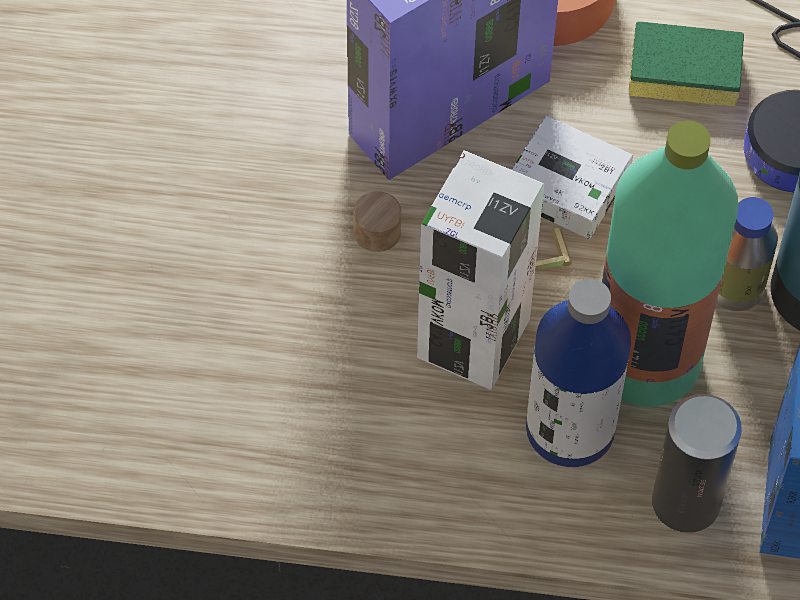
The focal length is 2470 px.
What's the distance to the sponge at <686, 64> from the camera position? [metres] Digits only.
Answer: 2.08
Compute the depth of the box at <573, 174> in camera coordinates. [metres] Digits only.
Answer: 2.02
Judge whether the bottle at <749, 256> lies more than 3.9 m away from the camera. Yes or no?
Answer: no
